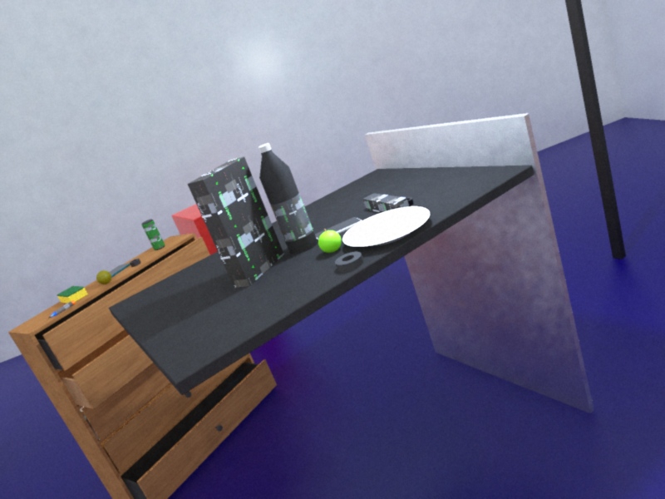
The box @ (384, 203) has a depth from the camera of 1.6 m.
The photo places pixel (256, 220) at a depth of 1.5 m.
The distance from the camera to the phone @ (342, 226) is 1.6 m.
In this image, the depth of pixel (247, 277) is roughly 1.4 m.
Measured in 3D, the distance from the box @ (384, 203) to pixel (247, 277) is 0.5 m.
